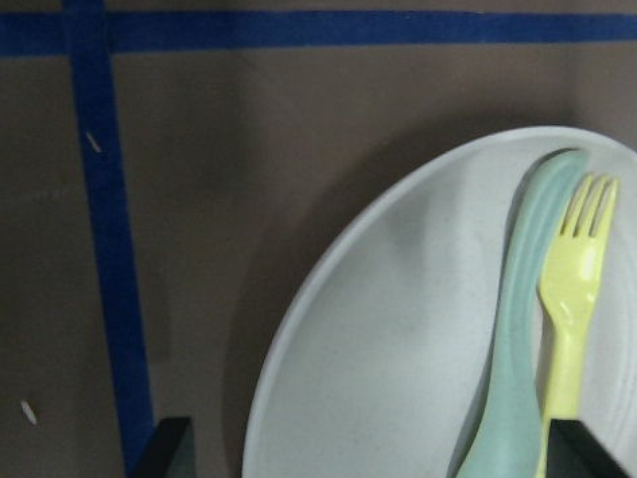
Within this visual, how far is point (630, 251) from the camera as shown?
248 millimetres

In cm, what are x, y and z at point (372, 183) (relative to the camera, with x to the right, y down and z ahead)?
(1.8, -1.8, 20.5)

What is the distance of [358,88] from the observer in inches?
7.68

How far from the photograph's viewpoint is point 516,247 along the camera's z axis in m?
0.224

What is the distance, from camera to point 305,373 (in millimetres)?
202

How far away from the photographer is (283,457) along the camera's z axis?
20.4cm

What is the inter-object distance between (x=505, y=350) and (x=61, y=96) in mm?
172

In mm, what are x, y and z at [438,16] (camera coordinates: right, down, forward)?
(38, -71, 202)

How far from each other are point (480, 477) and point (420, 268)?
86 mm

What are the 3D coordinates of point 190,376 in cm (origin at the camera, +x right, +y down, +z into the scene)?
(-3.9, 4.2, 19.1)

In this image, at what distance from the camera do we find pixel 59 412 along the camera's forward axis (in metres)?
0.175

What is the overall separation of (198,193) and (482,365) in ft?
0.425

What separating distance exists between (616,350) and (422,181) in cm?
14.0

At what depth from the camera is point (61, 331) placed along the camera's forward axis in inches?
6.73

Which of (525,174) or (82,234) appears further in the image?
(525,174)

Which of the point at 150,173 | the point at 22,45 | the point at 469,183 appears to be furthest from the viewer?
the point at 469,183

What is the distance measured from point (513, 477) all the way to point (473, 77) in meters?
0.149

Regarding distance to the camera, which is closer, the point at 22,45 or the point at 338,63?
the point at 22,45

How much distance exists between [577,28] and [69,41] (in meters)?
0.176

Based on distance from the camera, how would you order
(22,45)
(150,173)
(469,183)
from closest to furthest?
(22,45)
(150,173)
(469,183)

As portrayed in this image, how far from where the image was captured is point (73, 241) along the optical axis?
16.7 centimetres

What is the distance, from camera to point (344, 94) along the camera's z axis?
0.193 meters

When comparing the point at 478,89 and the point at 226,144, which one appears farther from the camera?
the point at 478,89
